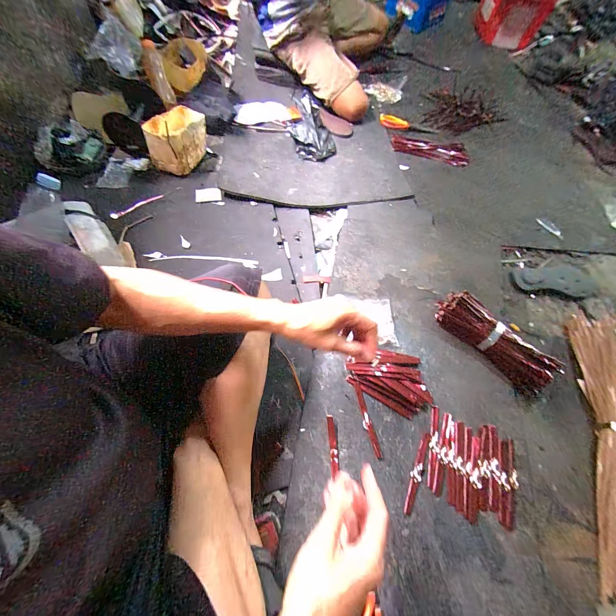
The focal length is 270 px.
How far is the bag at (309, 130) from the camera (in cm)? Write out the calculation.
Edges: (294, 97), (323, 161)
Real span ~ 25.4 cm
Apparent span = sqrt((323 - 294)**2 + (161 - 97)**2) = 70 px
Distance = focal length * real span / apparent span = 270 * 25.4 / 70 = 98.0 cm
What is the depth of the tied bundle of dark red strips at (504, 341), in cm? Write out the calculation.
Edges: (439, 301), (549, 384)
Real span ~ 30.7 cm
Apparent span = sqrt((549 - 439)**2 + (384 - 301)**2) = 138 px
Distance = focal length * real span / apparent span = 270 * 30.7 / 138 = 60.1 cm
